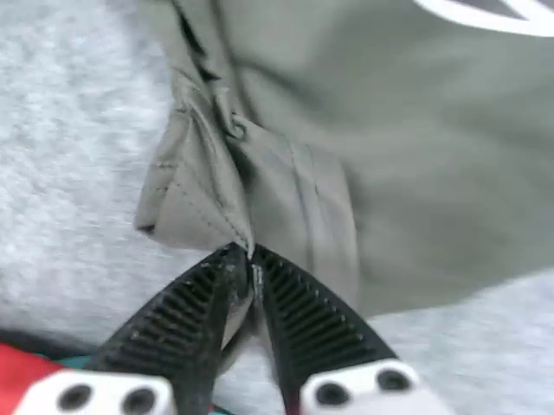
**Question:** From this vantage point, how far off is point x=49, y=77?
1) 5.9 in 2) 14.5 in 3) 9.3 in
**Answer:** 1

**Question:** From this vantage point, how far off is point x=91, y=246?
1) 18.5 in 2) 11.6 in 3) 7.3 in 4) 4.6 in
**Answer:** 3

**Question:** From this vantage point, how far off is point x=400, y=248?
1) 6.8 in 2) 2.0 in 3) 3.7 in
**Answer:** 1

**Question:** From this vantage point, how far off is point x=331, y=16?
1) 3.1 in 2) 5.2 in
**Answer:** 2

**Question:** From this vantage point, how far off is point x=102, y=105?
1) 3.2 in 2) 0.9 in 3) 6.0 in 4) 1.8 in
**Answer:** 3

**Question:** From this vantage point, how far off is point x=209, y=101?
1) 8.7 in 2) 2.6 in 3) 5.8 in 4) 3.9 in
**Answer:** 3

